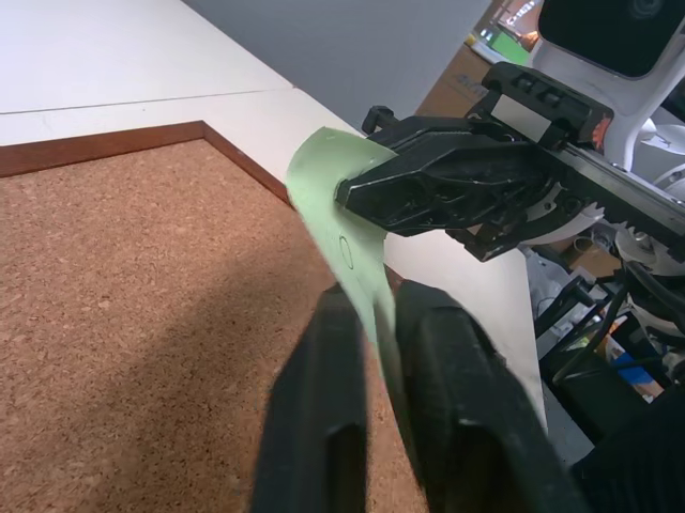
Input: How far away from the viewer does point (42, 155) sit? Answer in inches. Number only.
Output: 8.0
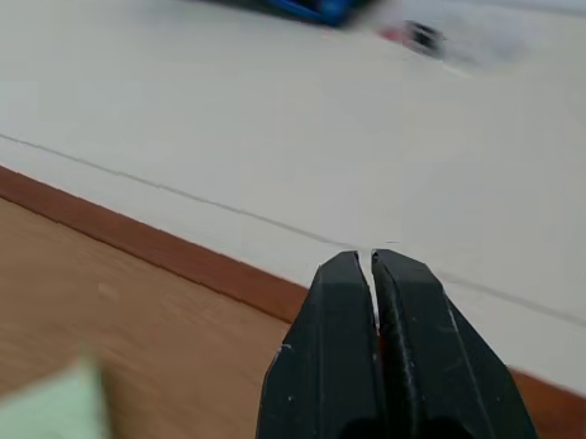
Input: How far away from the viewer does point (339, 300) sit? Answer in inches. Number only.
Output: 2.9
